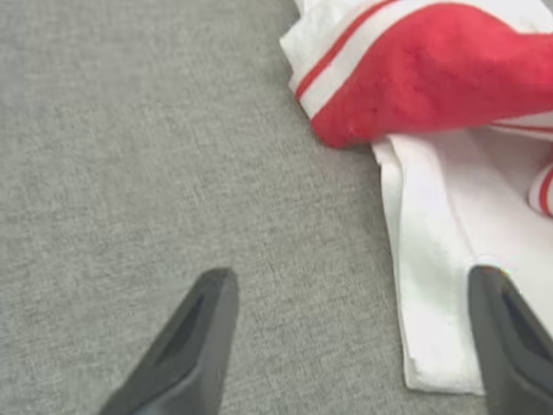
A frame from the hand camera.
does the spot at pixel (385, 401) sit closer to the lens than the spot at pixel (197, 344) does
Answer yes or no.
No.
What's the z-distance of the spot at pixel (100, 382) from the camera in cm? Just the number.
15.6
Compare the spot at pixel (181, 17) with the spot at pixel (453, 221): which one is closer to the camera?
spot at pixel (453, 221)
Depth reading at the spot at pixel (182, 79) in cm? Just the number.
21.6
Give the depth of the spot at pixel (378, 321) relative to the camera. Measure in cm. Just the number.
17.6
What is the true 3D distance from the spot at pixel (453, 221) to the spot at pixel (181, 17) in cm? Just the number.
13.2
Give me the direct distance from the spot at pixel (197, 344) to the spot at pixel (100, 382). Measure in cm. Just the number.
8.2
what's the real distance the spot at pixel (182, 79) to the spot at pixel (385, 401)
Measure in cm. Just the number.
13.1
